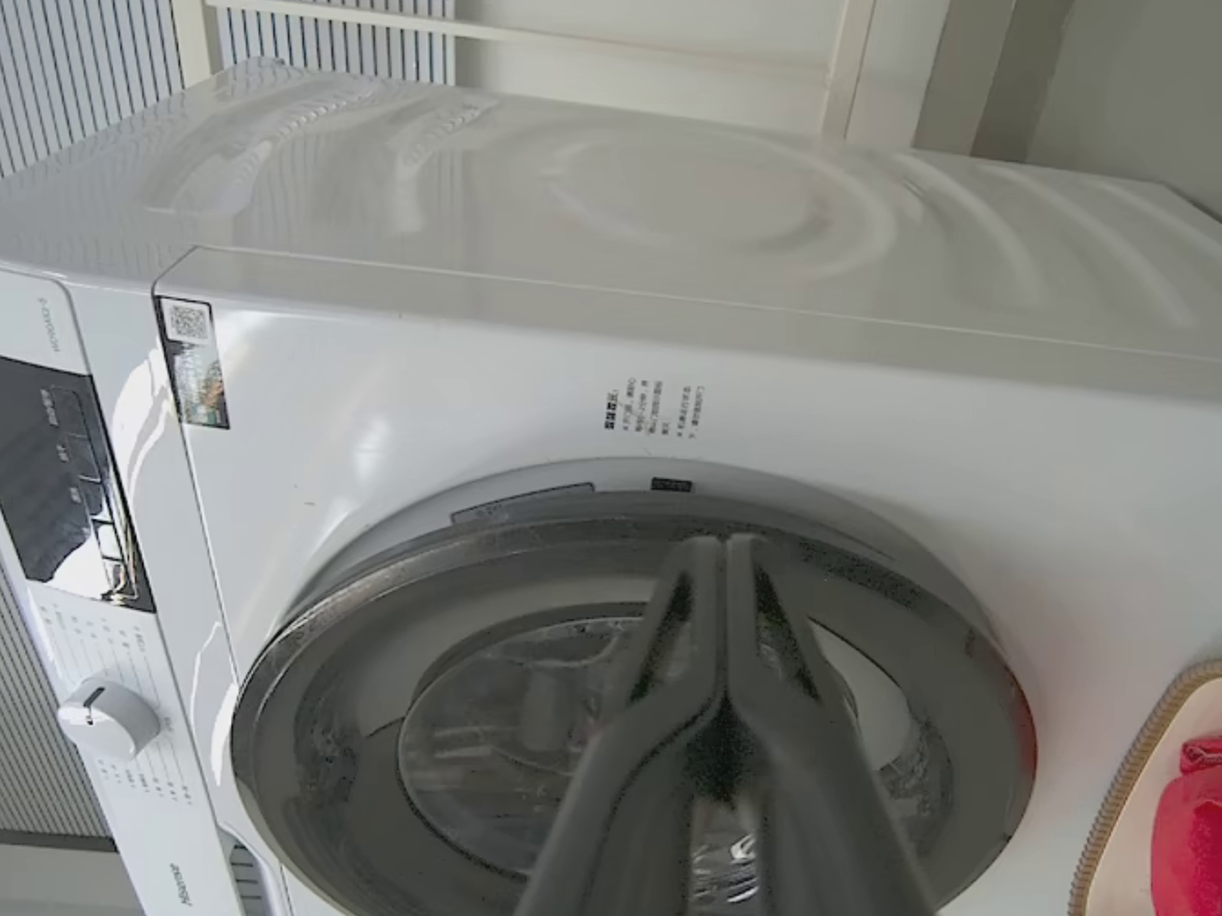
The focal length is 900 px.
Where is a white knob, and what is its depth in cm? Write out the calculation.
Position in the image: (110, 723)
Opposite edges: (77, 688), (139, 750)
Size in pixels = sqrt((139 - 77)^2 + (750 - 688)^2) = 88 px
Physical size ≈ 5.1 cm
Distance = focal length * physical size / size in pixels = 900 * 5.1 / 88 = 52.2 cm
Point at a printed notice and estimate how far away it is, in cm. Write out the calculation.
Position in the image: (652, 408)
Opposite edges: (605, 401), (704, 413)
Size in pixels = sqrt((704 - 605)^2 + (413 - 401)^2) = 100 px
Physical size ≈ 4.8 cm
Distance = focal length * physical size / size in pixels = 900 * 4.8 / 100 = 43.2 cm
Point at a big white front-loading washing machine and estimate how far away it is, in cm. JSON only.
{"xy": [394, 345], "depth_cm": 41.0}
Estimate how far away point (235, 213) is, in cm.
47.3
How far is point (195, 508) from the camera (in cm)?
45.8
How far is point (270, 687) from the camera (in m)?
0.464
